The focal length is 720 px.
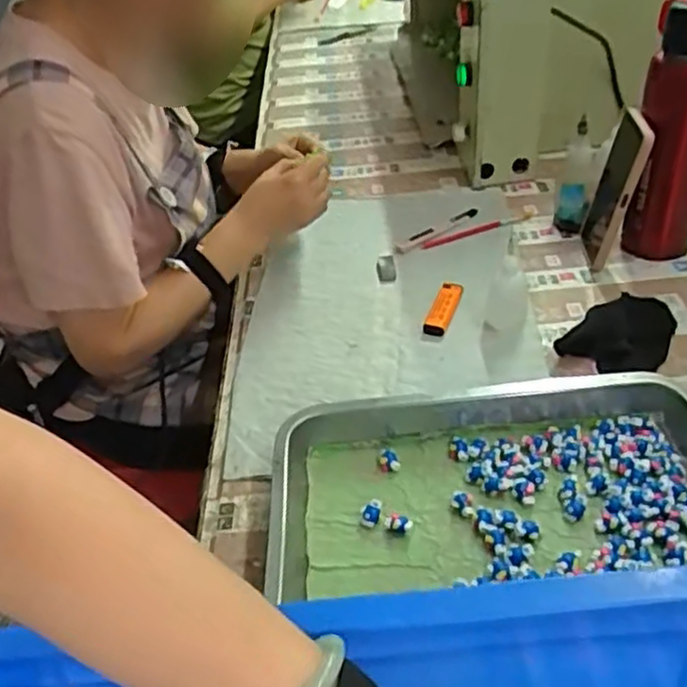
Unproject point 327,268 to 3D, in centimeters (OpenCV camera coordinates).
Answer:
(-1.9, -9.2, 88.0)

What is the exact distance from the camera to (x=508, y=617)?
1.156ft

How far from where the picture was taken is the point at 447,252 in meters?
0.903

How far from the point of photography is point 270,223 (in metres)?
0.860

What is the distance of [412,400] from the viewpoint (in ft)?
2.073

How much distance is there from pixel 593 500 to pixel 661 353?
224mm

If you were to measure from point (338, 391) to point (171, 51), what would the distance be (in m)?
0.627

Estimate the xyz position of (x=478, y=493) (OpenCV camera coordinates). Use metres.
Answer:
(0.112, 0.124, 0.594)

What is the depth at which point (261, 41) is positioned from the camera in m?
1.860

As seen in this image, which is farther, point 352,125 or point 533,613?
point 352,125

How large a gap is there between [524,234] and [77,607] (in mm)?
755

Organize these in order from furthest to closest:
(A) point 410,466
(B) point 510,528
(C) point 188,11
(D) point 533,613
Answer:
(C) point 188,11, (A) point 410,466, (B) point 510,528, (D) point 533,613

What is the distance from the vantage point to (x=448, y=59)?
4.527 ft

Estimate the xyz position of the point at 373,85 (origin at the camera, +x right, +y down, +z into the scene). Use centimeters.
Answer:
(5.9, -51.2, 141.8)

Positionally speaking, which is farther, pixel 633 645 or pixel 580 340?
pixel 580 340

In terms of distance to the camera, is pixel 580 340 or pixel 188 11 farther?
pixel 188 11

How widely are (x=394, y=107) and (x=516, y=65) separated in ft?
1.262

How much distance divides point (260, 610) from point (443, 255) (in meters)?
0.657

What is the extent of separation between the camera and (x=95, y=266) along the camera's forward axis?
69.6cm

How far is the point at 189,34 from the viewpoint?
3.461 feet

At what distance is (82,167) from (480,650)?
54.0 centimetres

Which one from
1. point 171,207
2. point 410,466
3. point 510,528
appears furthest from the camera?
point 171,207

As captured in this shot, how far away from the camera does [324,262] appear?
89.1 cm
